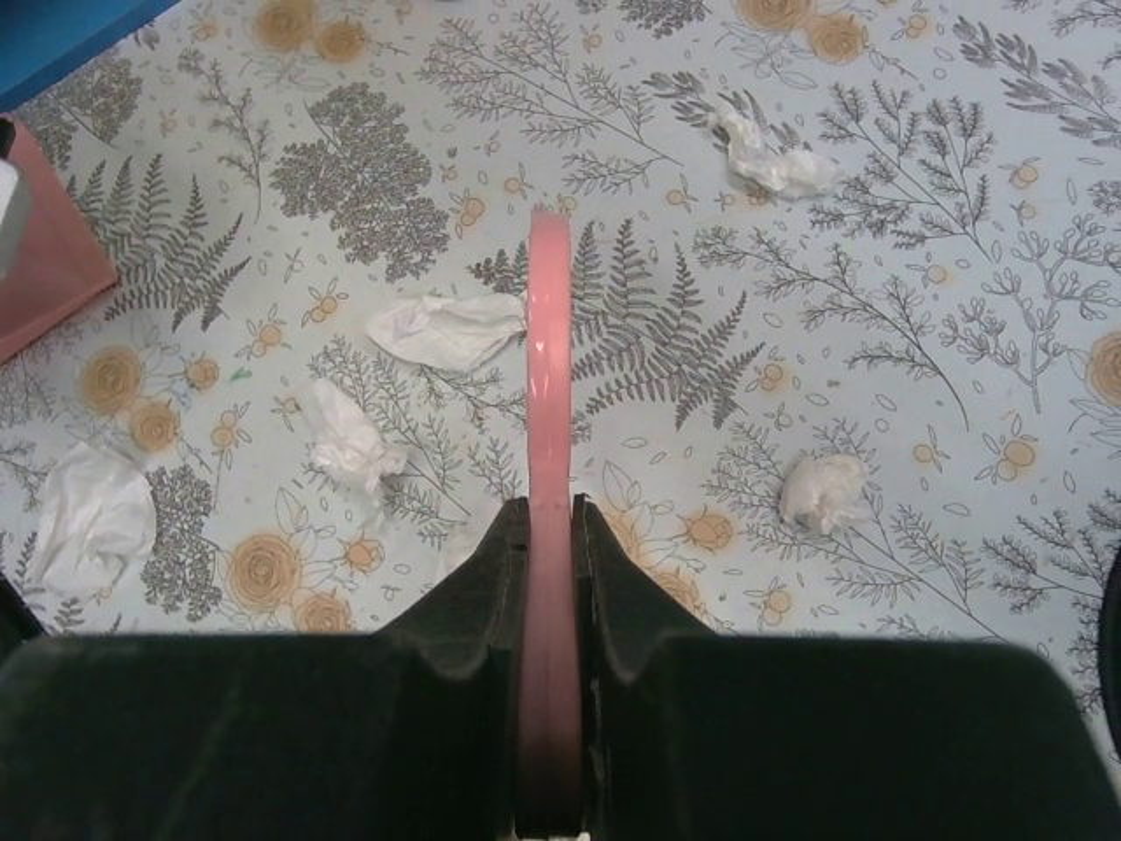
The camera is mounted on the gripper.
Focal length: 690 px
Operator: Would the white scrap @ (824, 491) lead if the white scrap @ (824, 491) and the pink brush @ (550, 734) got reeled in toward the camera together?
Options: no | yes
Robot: no
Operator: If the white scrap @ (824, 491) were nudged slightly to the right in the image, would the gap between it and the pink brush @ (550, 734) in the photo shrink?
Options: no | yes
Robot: no
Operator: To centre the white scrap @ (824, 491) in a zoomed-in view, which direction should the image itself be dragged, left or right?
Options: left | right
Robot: left
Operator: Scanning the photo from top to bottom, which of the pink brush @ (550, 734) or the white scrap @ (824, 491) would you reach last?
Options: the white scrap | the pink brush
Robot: the pink brush
